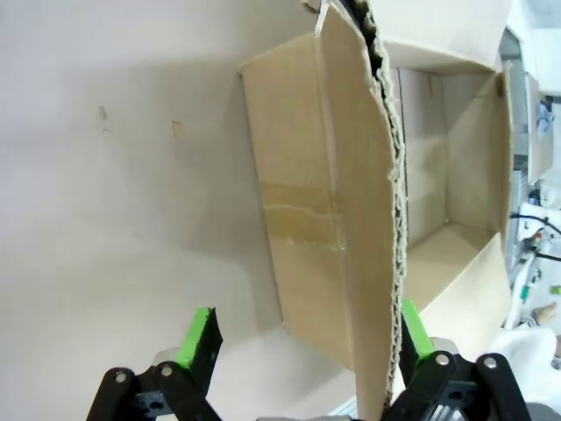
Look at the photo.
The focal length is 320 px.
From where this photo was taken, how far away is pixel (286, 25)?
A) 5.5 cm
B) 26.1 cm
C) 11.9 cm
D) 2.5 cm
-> B
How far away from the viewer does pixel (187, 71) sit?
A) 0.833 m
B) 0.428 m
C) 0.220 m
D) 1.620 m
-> C
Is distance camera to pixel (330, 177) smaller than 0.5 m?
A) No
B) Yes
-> B
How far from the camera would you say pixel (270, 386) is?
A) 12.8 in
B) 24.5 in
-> A
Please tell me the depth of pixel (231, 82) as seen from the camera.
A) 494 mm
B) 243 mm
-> B
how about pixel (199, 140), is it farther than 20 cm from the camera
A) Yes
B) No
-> A
